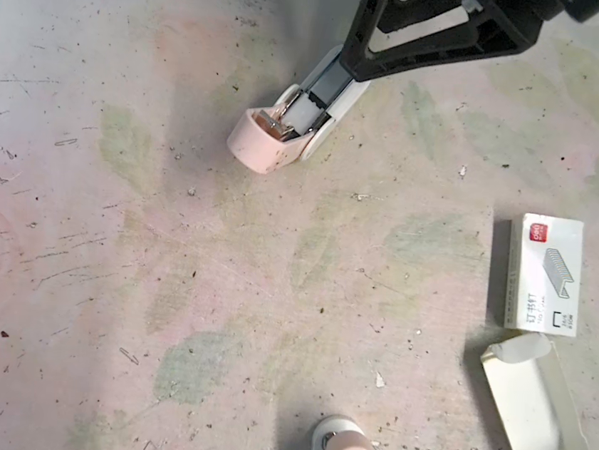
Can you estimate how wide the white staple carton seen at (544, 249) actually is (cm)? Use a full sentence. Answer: The breadth of the white staple carton seen at (544, 249) is about 3.5 centimetres.
